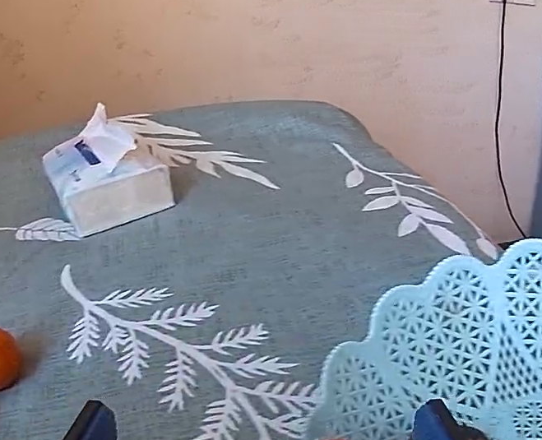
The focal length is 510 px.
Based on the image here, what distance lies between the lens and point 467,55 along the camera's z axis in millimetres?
1310

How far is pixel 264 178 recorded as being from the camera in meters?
0.482

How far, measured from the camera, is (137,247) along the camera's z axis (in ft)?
1.268

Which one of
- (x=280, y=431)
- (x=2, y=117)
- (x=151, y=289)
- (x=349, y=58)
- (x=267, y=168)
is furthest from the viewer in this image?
(x=349, y=58)

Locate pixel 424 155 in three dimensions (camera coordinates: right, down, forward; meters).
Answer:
(0.443, -0.194, 1.416)

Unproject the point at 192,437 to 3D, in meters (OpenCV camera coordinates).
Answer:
(-0.039, 0.107, 0.231)

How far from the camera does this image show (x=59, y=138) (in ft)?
1.883

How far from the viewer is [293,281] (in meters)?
0.341

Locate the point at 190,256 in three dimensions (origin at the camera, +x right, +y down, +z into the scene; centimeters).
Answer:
(-6.0, 2.7, 37.5)

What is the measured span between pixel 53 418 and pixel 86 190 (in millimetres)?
205

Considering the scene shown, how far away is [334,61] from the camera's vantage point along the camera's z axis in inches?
49.25

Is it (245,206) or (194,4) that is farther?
(194,4)

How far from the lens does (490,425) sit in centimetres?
21.3

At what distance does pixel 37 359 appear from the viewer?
28.2cm

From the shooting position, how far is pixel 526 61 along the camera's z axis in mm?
1346

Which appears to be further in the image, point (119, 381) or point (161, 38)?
point (161, 38)

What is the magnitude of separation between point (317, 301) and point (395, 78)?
111.5 cm

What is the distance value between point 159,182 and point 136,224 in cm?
4.1

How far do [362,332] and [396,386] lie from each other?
0.234 feet

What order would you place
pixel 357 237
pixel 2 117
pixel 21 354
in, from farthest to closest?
pixel 2 117 > pixel 357 237 > pixel 21 354

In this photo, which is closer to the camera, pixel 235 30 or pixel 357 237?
pixel 357 237

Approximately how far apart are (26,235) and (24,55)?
86.0 cm

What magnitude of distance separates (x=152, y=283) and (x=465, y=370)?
0.216 metres
